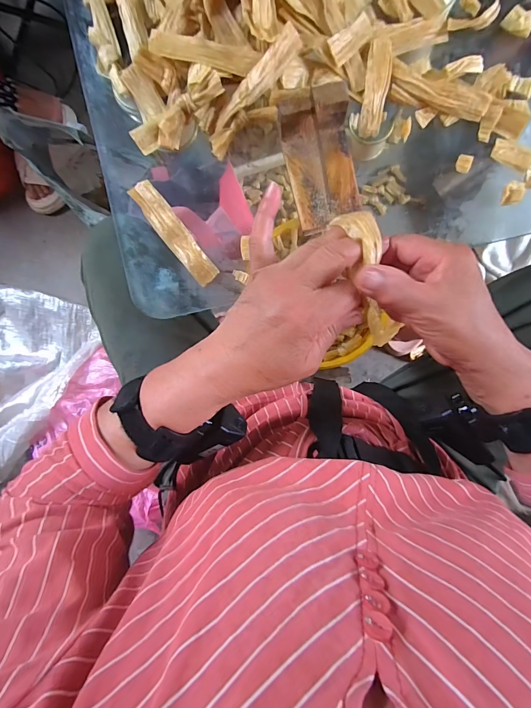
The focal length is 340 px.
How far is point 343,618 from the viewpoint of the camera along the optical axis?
15.8 cm

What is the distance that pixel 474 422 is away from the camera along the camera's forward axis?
274 millimetres

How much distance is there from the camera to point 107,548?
0.816 feet

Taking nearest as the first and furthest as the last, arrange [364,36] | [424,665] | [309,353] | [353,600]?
[424,665], [353,600], [309,353], [364,36]

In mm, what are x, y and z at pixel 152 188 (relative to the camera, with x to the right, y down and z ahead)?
(-120, -176, 366)

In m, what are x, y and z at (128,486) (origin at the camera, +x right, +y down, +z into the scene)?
(-0.109, 0.105, 0.273)

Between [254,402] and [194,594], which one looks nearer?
[194,594]

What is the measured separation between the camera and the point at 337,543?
202 mm

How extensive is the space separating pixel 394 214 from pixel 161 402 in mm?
760

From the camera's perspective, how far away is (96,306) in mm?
425

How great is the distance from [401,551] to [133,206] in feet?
1.278

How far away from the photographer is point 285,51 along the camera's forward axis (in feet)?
1.068

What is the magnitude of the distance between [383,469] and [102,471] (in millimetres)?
210

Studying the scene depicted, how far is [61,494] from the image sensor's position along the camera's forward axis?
0.256 metres

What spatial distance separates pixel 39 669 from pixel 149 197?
37.5 cm

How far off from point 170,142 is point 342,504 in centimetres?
38.1

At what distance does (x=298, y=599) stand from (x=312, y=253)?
7.71 inches

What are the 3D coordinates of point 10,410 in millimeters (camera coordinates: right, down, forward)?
(-554, 124, 748)

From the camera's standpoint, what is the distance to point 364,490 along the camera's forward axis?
248mm

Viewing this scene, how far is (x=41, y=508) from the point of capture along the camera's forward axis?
0.801 feet

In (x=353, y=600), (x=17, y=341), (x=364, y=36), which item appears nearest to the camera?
(x=353, y=600)

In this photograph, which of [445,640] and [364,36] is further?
[364,36]

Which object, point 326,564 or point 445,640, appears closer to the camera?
point 445,640
